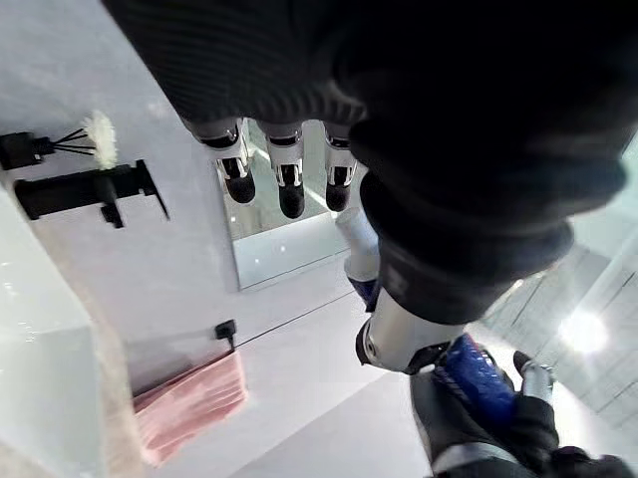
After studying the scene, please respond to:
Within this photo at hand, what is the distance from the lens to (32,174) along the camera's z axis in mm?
419

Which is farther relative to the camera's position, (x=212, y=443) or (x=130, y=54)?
(x=212, y=443)

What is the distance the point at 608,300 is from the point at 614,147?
68.22 inches

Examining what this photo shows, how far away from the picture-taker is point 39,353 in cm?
41.9

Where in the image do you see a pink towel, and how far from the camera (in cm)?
[190,403], 83.3 cm

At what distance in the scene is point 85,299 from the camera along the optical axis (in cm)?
57.7

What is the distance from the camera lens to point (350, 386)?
1490 mm

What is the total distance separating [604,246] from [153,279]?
1.681 metres

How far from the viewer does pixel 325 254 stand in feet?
2.988

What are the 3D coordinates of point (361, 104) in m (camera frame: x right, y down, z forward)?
(0.007, -0.034, 0.070)

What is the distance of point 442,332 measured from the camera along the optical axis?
181 mm

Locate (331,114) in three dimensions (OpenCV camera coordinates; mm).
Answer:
(1, -38, 84)

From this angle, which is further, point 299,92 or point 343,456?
point 343,456

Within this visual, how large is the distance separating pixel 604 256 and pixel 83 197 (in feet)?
5.786

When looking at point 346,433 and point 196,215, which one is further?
point 346,433

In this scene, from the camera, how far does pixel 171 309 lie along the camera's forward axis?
0.709m

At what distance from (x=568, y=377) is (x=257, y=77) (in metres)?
2.006

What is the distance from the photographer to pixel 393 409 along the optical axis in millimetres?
1370
